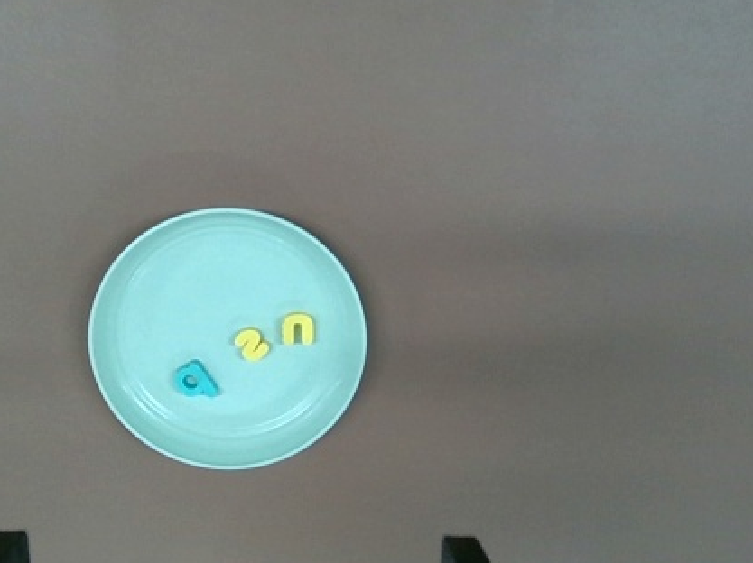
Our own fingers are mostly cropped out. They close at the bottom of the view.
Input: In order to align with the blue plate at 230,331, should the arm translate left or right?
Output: Left.
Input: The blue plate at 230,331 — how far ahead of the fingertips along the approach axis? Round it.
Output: Around 0.36 m.
